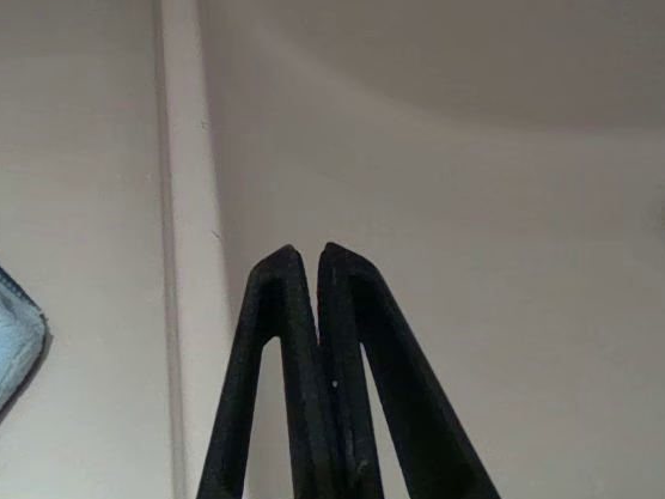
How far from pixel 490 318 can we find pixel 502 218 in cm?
7.5

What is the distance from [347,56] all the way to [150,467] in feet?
0.898

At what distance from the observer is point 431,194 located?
16.63 inches

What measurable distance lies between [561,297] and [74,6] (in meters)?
0.310

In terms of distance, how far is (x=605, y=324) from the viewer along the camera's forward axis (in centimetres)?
36.4

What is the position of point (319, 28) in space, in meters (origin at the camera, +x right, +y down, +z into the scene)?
(-0.008, -0.120, 0.438)

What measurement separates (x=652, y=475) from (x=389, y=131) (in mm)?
232

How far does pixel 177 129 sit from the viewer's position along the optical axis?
0.289 m

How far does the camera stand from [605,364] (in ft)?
1.140

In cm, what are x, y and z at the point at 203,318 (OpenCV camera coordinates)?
(-3.9, 2.1, 22.9)

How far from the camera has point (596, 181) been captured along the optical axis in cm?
44.4

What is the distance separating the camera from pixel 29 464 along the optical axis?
251 millimetres

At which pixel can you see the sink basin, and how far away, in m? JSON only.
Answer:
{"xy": [493, 346], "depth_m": 0.347}

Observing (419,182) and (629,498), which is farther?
(419,182)

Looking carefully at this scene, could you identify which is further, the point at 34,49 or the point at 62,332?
the point at 34,49

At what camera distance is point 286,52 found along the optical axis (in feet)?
1.432

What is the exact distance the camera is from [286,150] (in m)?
0.394
